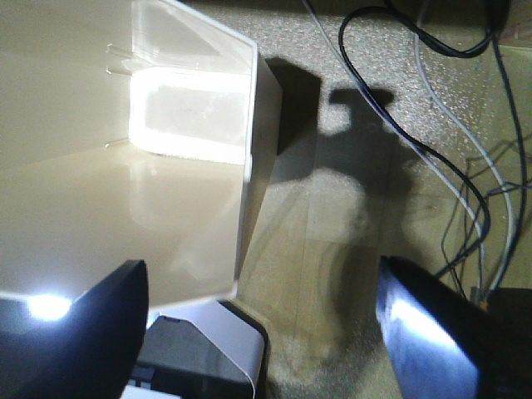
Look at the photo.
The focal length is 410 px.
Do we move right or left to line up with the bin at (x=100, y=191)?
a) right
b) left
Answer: b
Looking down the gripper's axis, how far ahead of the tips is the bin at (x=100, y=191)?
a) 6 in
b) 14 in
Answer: b
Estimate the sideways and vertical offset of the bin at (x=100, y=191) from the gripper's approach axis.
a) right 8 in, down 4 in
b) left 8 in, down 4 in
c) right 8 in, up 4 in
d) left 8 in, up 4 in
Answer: b
